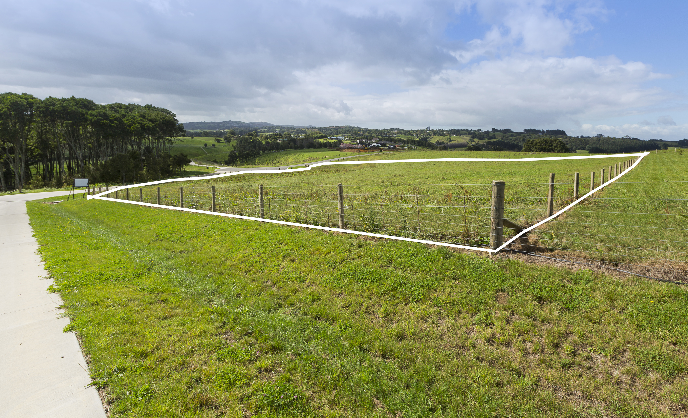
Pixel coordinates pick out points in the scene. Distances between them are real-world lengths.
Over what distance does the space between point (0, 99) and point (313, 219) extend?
2598 inches

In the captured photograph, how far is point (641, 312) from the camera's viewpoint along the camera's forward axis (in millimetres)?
3982

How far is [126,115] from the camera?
63750 millimetres

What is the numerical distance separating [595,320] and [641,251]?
292 cm

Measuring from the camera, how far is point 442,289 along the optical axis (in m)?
5.06

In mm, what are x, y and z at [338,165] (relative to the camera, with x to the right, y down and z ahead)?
(-936, -7400, 52500)

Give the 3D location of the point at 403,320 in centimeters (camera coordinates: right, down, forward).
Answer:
(86, 162, 454)

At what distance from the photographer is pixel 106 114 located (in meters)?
57.3

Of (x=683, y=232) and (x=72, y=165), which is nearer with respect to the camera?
(x=683, y=232)

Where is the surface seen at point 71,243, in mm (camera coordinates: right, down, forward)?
(-8541, 1080, 9773)

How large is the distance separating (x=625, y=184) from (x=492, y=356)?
21872 mm

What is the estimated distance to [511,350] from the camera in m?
3.78

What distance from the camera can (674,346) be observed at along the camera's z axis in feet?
11.5

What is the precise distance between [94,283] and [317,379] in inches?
218

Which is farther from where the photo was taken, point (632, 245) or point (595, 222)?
point (595, 222)

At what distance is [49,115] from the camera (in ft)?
173

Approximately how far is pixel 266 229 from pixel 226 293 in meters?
3.60

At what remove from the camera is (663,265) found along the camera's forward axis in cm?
479

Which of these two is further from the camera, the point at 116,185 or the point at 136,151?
the point at 136,151

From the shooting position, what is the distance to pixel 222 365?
363 centimetres

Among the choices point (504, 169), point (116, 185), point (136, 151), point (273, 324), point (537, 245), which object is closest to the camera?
point (273, 324)

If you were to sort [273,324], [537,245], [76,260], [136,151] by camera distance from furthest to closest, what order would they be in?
[136,151] > [76,260] > [537,245] > [273,324]

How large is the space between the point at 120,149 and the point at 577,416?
8230 cm
